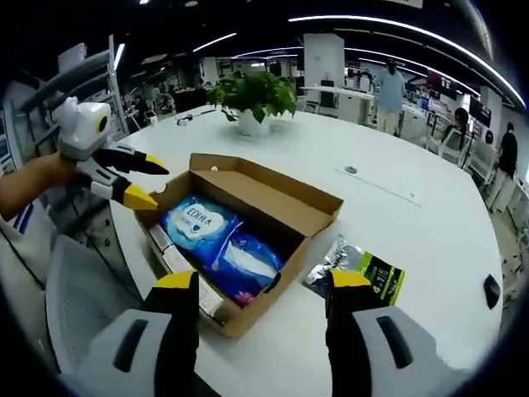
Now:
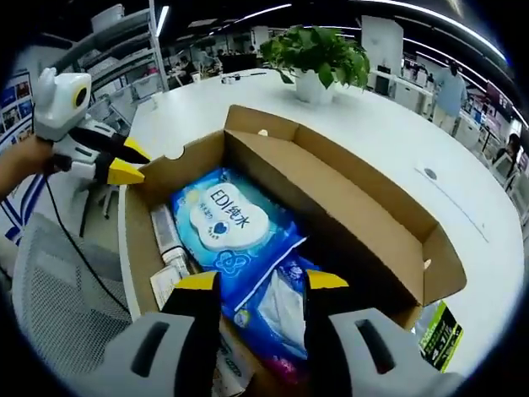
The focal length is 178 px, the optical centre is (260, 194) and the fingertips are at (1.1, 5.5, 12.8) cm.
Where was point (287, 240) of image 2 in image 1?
[233, 224]
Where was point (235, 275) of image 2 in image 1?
[209, 248]
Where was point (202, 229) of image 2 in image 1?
[186, 230]
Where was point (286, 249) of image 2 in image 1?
[234, 229]
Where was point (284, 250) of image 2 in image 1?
[233, 230]
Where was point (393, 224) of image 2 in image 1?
[304, 208]
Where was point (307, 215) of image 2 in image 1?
[246, 213]
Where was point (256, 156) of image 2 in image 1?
[211, 184]
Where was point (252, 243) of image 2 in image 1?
[215, 231]
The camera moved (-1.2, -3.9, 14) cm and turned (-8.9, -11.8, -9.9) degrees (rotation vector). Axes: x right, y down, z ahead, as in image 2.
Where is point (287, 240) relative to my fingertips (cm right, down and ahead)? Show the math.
Same point in image 1: (233, 224)
Lens distortion: small
With the camera's turn undone = (233, 224) rotated by (8.9, 11.8, 9.9) degrees = (268, 194)
Parallax in y = 194 - 240 = -46 px
Pixels from centre = 194 - 194 = 0 px
Depth = (focal length * move down - pixels from centre * move ahead) / parallax = (178 * (-3.9) - 0 * 14) / (-46) = (-694.2 - 0) / (-46) = -694.2 / (-46) = 15.1 cm
Right of the camera = (x - centre x) * depth / focal length = (287 - 260) * 15.1 / 178 = 2.3 cm
Down from the camera = (y - centre y) * depth / focal length = (240 - 194) * 15.1 / 178 = 3.9 cm
Offset = (right, down, depth) - fingertips = (2.3, 3.9, 15.1) - (1.1, 5.5, 12.8) = (1.2, -1.6, 2.3) cm
Between the fingers? no
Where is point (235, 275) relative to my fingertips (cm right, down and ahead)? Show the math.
Same point in image 1: (209, 248)
Lens distortion: small
With the camera's turn undone = (209, 248) rotated by (8.9, 11.8, 9.9) degrees = (242, 212)
Parallax in y = 212 - 275 = -63 px
Pixels from centre = 212 - 194 = 18 px
Depth = (focal length * move down - pixels from centre * move ahead) / parallax = (178 * (-3.9) - 18 * 14) / (-63) = (-694.2 - 252) / (-63) = -946.2 / (-63) = 15.0 cm
Right of the camera ≈ -2.3 cm
Down from the camera ≈ 7.5 cm
Offset = (right, down, depth) - fingertips = (-2.3, 7.5, 15.0) - (1.1, 5.5, 12.8) = (-3.4, 2.0, 2.2) cm
Between the fingers? no
